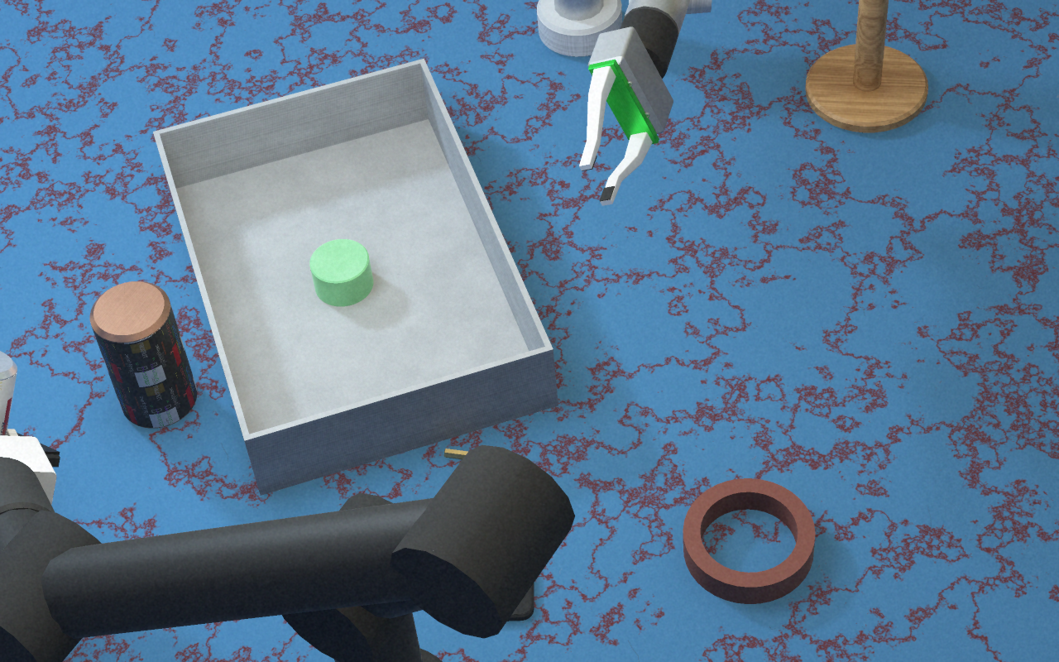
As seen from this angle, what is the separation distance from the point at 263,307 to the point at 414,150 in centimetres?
22.9

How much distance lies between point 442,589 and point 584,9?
0.891 metres

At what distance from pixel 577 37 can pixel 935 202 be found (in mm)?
387

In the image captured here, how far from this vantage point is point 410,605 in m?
1.260

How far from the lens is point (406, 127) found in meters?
1.909

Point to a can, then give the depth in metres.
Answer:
(144, 353), 1.618 metres

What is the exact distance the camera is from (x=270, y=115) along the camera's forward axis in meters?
1.848

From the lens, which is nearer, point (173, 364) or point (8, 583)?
point (8, 583)

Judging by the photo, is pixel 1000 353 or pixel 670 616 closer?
pixel 670 616

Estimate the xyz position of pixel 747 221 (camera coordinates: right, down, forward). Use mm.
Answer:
(198, -99, 1804)

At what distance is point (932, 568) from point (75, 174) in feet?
2.925

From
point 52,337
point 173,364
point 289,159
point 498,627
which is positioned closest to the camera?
point 498,627

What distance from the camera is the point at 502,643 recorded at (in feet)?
5.036

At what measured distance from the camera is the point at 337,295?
175.4cm

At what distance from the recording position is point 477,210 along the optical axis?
1.774 meters

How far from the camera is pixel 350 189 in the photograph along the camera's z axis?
6.103 feet

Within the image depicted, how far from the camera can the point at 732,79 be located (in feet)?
6.319

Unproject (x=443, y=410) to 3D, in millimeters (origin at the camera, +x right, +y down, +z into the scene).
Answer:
(-71, 66, 1637)
